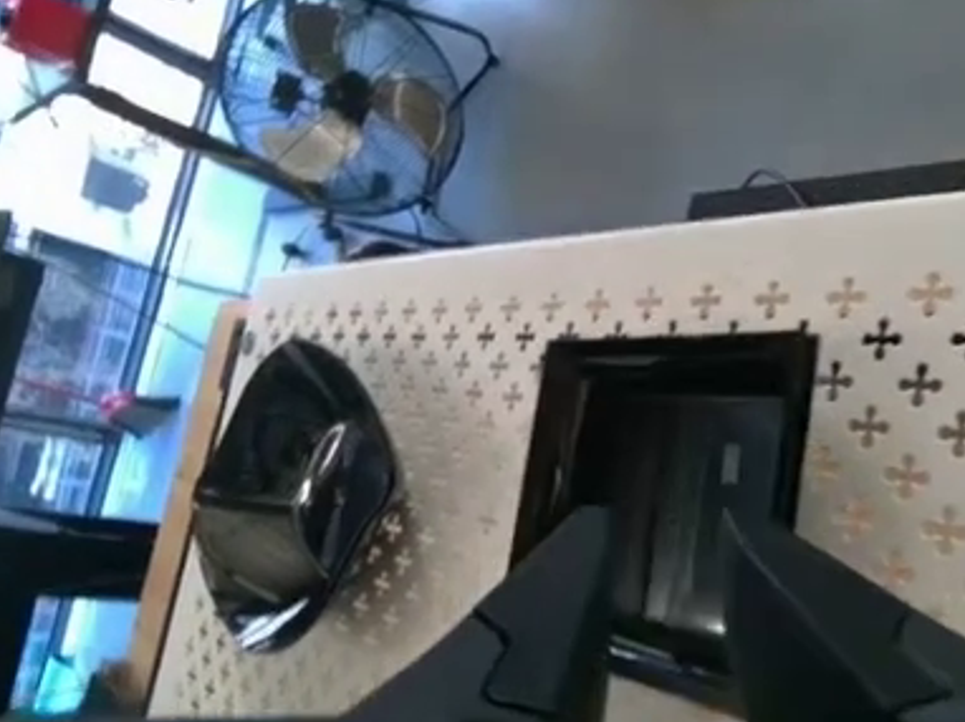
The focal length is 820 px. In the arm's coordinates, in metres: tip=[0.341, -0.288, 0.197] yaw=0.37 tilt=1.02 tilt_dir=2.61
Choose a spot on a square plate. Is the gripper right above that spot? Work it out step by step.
Square plate: pixel (673, 448)
Spot straight below the gripper: (847, 574)
Offset right in the picture: about -0.028 m
Offset up in the picture: about 0.026 m
Picture right, in the arm's axes = (cos(yaw), sin(yaw)) = (cos(0.37), sin(0.37)) = (0.932, 0.362)
Picture up, in the arm's axes = (-sin(yaw), cos(yaw)) = (-0.362, 0.932)
Move = offset right * picture right + offset up * picture up = -0.028 * (0.932, 0.362) + 0.026 * (-0.362, 0.932) = (-0.036, 0.014) m
Target = tip + move = (0.341, -0.288) + (-0.036, 0.014) = (0.305, -0.274) m
Length of the move = sqrt((-0.036)^2 + 0.014^2) = 0.039 m
Lined up (within 0.02 m)? 0.039 >= 0.02, so no
